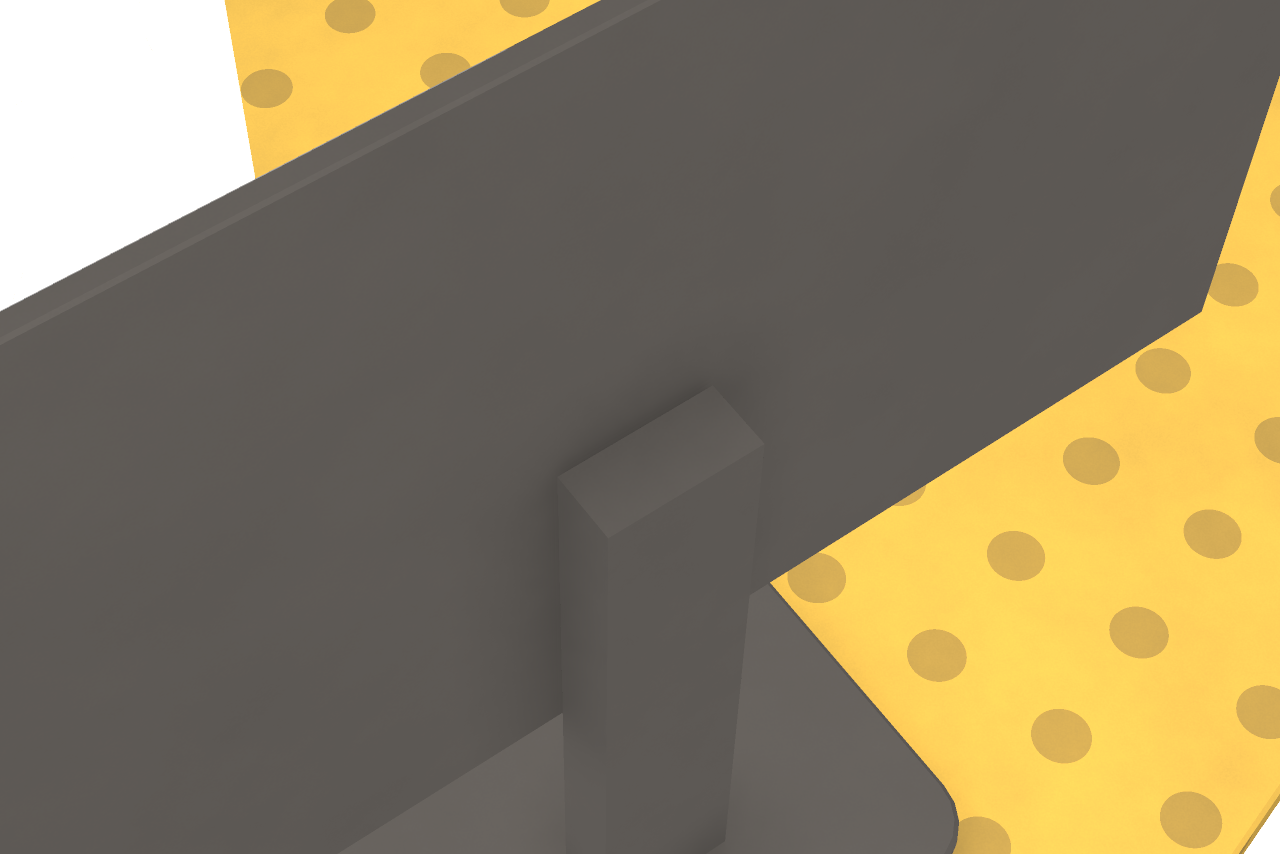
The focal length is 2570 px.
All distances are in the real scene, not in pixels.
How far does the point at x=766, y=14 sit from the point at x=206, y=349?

About 160 mm.

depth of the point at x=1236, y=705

Estimated at 1007 mm.

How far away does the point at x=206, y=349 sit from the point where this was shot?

It's roughly 585 mm from the lens.

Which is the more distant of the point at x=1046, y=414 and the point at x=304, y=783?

The point at x=1046, y=414 is deeper.

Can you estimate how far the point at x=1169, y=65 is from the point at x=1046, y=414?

Around 316 mm.

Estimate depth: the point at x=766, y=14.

I'd say 628 mm.

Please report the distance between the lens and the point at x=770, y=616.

That's 1015 mm.

